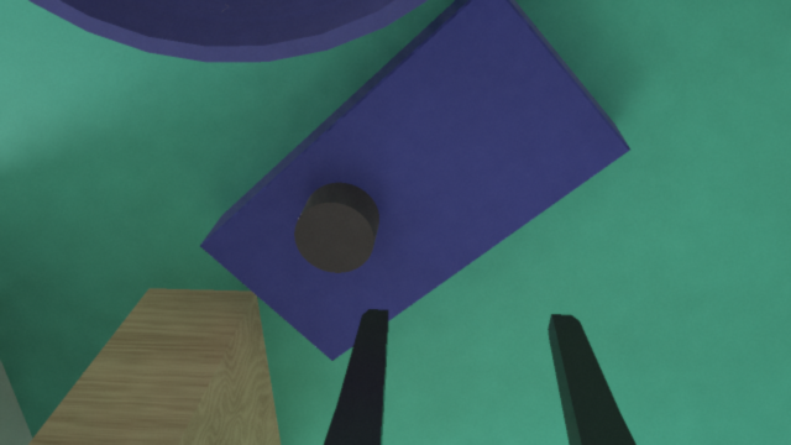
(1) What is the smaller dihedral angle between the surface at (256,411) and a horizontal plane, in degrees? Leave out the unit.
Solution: 90
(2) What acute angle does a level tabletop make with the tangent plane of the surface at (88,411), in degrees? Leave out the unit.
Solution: 90
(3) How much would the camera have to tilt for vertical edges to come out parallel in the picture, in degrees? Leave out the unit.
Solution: 62
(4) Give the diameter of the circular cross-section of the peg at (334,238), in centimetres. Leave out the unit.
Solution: 2
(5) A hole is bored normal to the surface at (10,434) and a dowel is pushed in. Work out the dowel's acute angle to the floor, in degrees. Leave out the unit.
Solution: 22
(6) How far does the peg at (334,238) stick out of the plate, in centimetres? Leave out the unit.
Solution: 1
